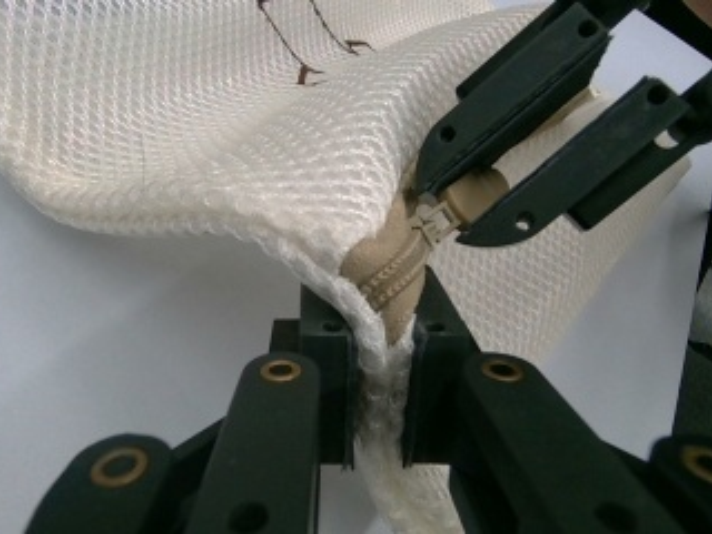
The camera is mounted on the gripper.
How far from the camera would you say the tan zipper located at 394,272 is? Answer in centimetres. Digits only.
7.4
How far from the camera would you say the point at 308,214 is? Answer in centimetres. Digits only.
7.1
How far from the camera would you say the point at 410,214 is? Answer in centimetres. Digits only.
8.3
